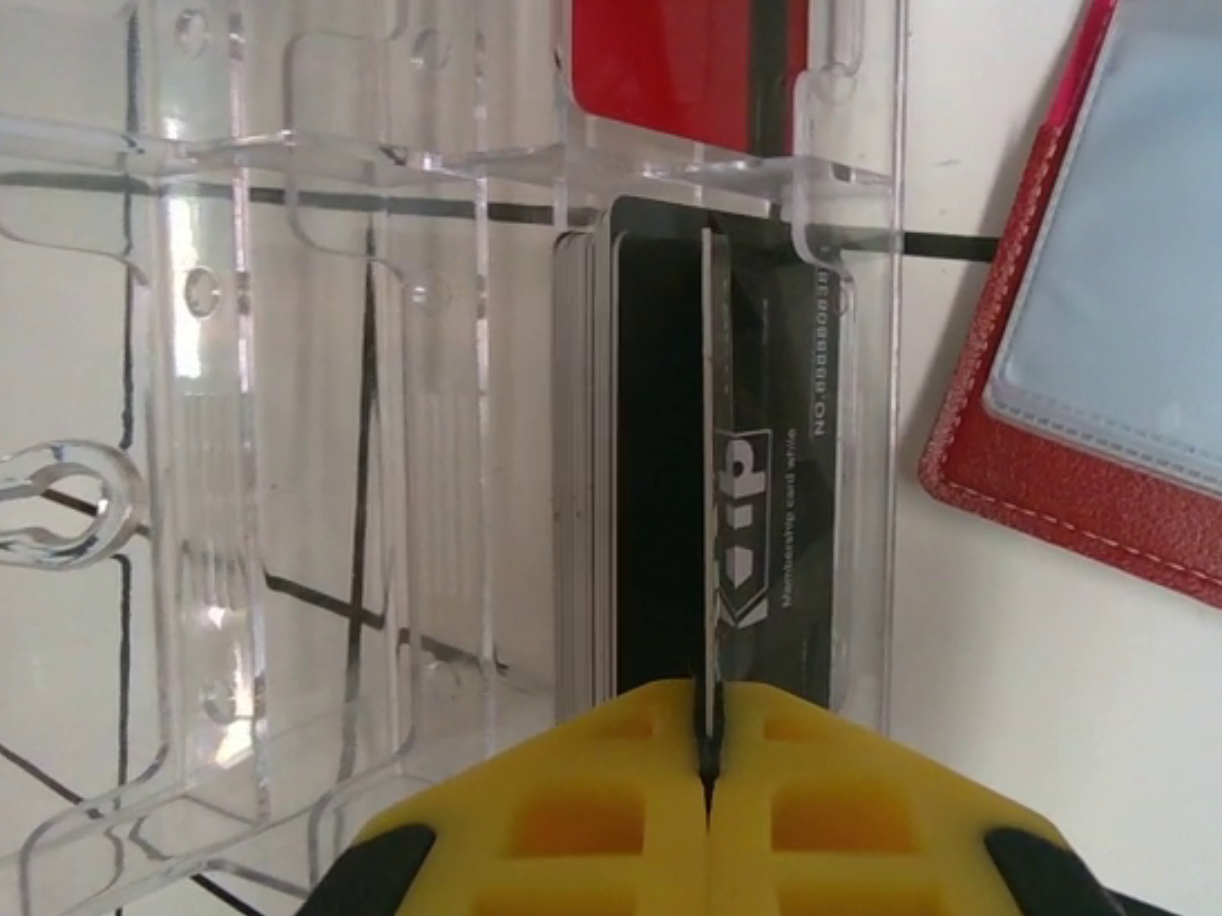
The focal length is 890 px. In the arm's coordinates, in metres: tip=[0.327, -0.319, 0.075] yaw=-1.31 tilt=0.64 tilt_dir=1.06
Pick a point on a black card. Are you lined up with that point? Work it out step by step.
Black card: pixel (769, 539)
Where the gripper would land if lowered straight down: (882, 598)
Gap right in the picture ≈ -0.009 m
Gap up in the picture ≈ 0.014 m
Picture right, in the arm's axes = (cos(yaw), sin(yaw)) = (cos(-1.31), sin(-1.31)) = (0.258, -0.966)
Picture up, in the arm's axes = (-sin(yaw), cos(yaw)) = (0.966, 0.258)
Move = gap right × picture right + gap up × picture up = -0.009 × (0.258, -0.966) + 0.014 × (0.966, 0.258) = (0.011, 0.012) m
Goal = tip + move = (0.327, -0.319) + (0.011, 0.012) = (0.338, -0.307) m
Distance to move = √(0.011² + 0.012²) = 0.016 m
Lined up (within 0.02 m)? 0.016 < 0.02, so yes
